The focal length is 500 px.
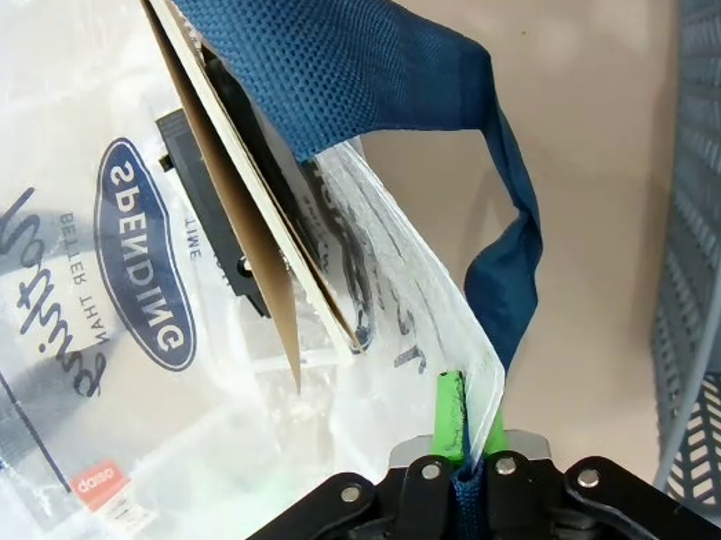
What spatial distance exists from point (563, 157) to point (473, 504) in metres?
0.22

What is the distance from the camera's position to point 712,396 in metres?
0.24

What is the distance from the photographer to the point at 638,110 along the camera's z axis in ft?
0.77

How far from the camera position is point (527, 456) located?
108 millimetres

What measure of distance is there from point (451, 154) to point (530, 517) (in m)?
0.24

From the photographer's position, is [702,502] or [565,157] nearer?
[702,502]

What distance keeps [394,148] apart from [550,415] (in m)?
0.20

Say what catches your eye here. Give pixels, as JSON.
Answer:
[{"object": "navy handle", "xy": [359, 72]}]

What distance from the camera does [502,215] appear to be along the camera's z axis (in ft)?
0.94

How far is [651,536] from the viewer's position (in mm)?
72

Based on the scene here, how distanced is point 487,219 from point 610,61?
0.12 metres

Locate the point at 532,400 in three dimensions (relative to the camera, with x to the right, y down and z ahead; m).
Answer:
(0.115, 0.086, 0.314)

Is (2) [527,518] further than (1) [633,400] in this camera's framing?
No

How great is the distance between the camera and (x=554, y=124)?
10.19 inches

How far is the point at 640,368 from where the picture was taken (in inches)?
10.89

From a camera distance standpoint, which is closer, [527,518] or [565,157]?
[527,518]

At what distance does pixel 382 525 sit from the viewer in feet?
0.30

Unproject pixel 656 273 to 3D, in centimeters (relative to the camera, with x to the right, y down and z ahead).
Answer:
(17.2, 0.0, 25.7)
